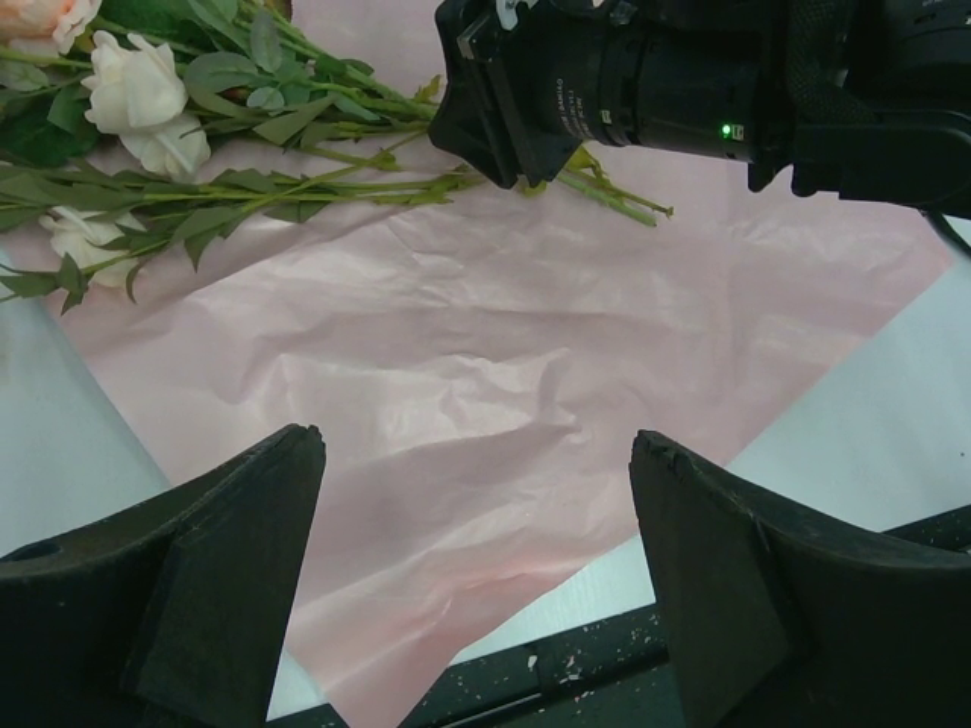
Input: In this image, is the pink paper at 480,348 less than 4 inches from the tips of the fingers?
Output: No
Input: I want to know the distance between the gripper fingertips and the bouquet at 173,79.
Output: Distance from the claw tips to the bouquet at 173,79 is estimated at 0.236 meters.
